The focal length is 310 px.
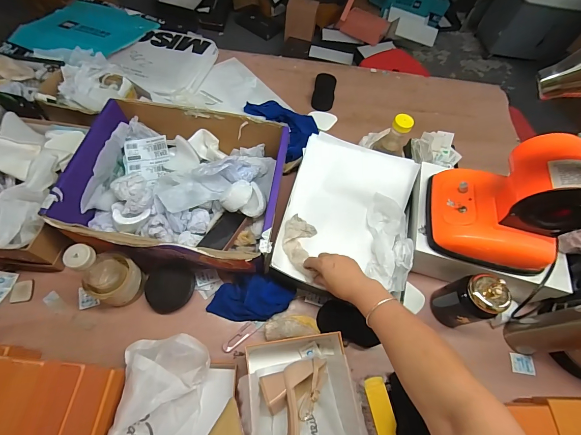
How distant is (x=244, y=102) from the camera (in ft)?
2.907

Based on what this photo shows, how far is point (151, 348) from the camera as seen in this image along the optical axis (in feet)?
1.915

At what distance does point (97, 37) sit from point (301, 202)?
33.06 inches

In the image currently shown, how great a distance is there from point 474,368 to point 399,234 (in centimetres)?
30.0

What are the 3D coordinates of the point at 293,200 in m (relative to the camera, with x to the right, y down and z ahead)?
(0.007, -0.039, 0.680)

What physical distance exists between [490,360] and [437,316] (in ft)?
0.396

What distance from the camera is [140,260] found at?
610 mm

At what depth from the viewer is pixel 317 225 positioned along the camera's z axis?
670 mm

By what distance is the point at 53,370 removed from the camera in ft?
1.143

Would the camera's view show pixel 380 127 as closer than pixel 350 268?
No

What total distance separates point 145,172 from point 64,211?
18.4cm

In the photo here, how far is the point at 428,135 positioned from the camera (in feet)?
2.502

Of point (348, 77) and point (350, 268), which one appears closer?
point (350, 268)

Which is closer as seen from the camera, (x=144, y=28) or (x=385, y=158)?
(x=385, y=158)

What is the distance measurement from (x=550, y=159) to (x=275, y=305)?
20.24 inches

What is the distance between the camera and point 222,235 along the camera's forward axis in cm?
68.6

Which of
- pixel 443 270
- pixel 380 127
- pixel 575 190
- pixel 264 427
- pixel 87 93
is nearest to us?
pixel 575 190

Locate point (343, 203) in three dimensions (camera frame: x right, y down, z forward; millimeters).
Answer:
(117, -33, 680)

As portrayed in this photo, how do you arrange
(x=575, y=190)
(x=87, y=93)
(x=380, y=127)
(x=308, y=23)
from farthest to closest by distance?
1. (x=308, y=23)
2. (x=380, y=127)
3. (x=87, y=93)
4. (x=575, y=190)

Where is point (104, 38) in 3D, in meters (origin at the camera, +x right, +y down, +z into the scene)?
(-0.569, -0.550, 0.912)

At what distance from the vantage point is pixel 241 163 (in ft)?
2.202

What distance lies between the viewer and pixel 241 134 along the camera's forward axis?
71.4 centimetres
